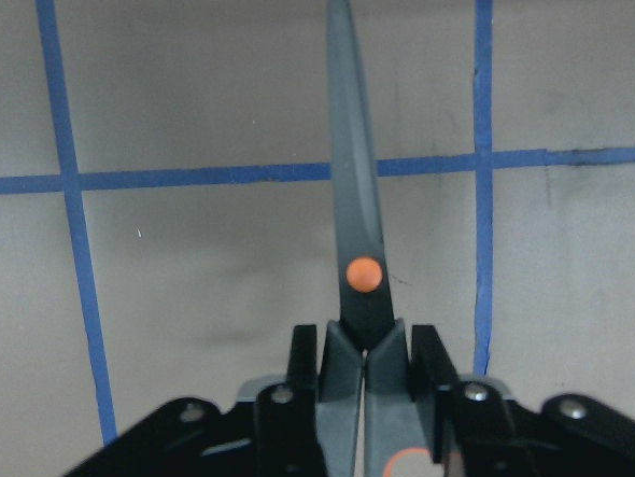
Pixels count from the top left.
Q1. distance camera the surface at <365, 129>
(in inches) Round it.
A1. 6 inches

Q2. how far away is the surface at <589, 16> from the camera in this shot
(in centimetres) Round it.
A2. 28 centimetres

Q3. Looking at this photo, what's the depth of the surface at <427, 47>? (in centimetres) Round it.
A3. 29 centimetres

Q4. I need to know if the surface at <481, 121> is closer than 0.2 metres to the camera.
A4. No

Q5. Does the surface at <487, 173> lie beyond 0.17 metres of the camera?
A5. Yes

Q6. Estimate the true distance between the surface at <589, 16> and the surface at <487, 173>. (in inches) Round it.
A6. 4 inches

